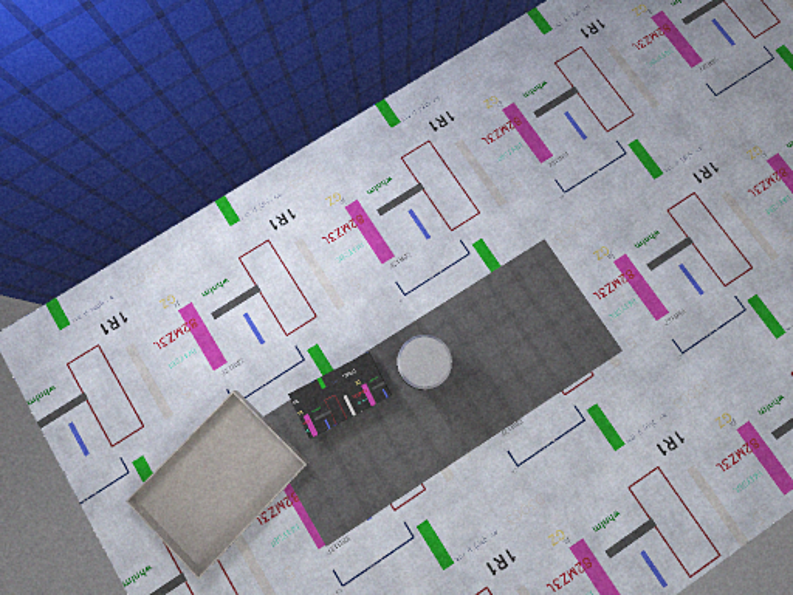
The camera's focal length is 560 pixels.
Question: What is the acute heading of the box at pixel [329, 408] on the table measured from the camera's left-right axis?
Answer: Approx. 28 degrees

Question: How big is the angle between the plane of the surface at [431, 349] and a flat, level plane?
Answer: Approx. 1 degree

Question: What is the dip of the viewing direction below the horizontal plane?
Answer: Approx. 81 degrees

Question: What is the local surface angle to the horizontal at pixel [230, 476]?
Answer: Approx. 0 degrees

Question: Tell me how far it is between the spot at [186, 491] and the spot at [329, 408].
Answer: Approx. 24.9 cm

